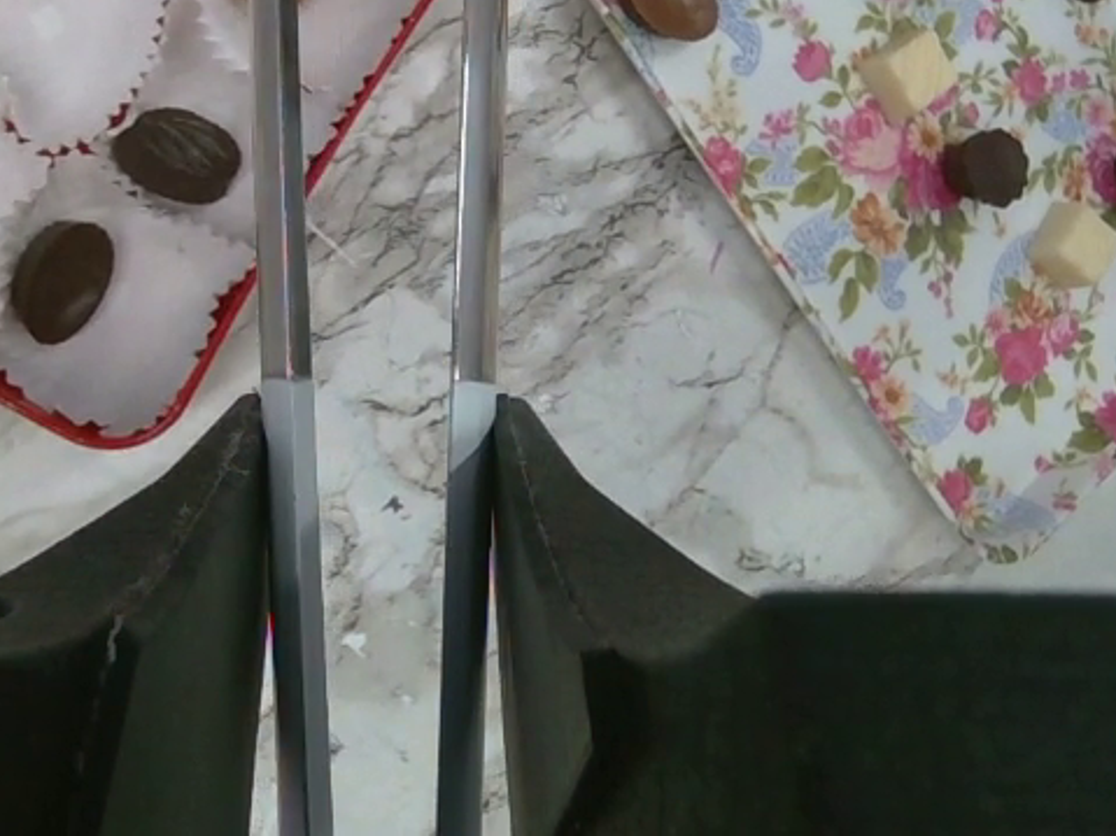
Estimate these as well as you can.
If something struck the chocolate at (64, 271) on its right as seen in the photo, would the chocolate at (64, 271) move toward the middle or the edge of the frame?
A: the edge
B: the middle
Answer: A
Which side of the image, left or right, is farther from the rectangular floral-print tray at (1016, 376)?
A: right
B: left
Answer: B
Which image half, left or right, should the arm drop a lid in so it is on the other side from the rectangular floral-print tray at (1016, 376)?
A: right
B: left
Answer: B
